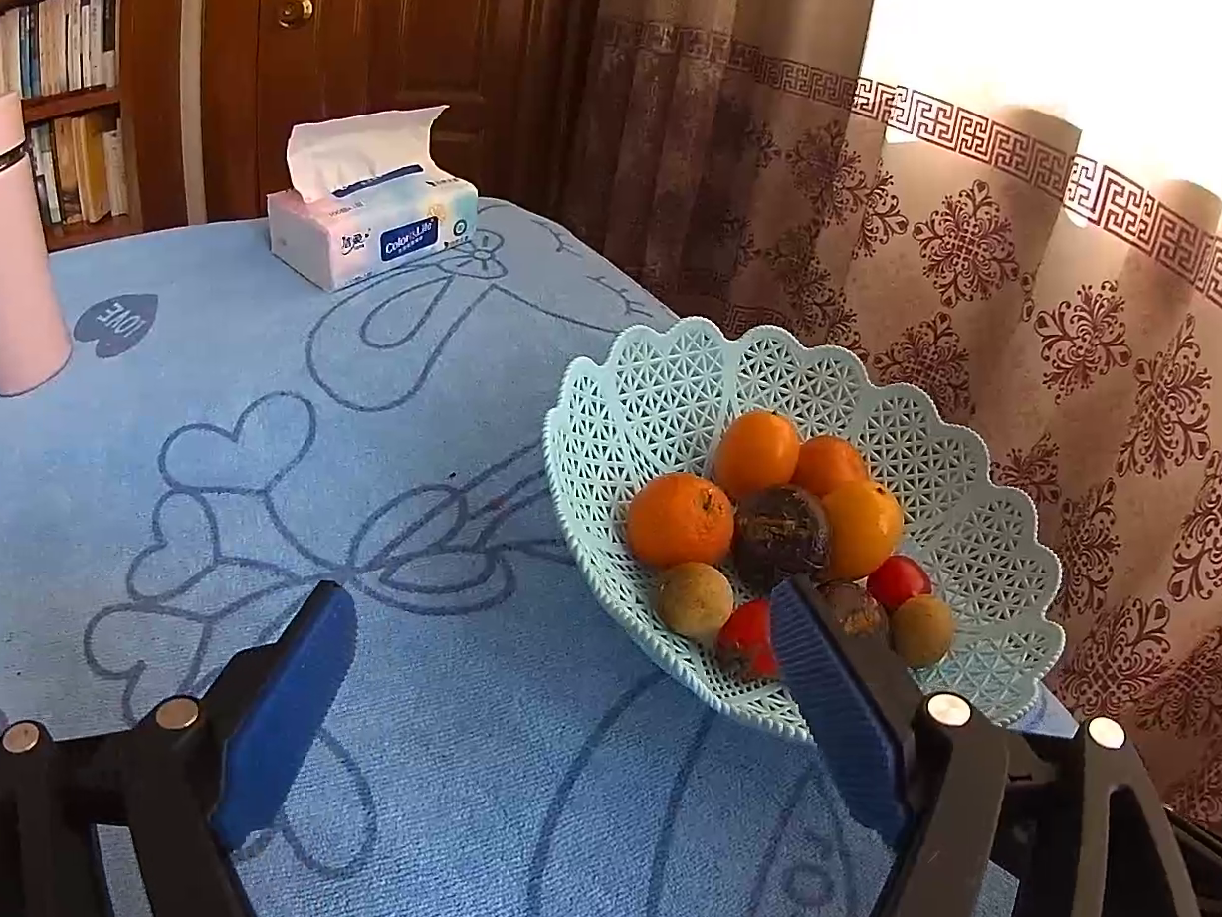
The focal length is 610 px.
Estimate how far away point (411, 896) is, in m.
0.12
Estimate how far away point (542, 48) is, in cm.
107.7
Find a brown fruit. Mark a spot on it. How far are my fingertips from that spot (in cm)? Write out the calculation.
Where the fingertips would meet: at (560, 579), depth ≈ 13.1 cm
Brown fruit: at (693, 596), depth ≈ 18.6 cm
Ahead = object depth - fingertip depth = 18.6 - 13.1 = 5.5 cm
Right of the fingertips ≈ 4.2 cm
Down from the fingertips ≈ 2.1 cm
Straight-line distance = √(ahead² + right² + down²) = √(5.5² + 4.2² + 2.1²) = 7.2 cm
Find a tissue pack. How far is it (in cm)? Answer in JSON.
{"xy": [405, 219], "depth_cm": 37.5}
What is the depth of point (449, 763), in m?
0.16
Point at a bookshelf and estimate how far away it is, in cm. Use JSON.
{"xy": [145, 98], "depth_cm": 79.4}
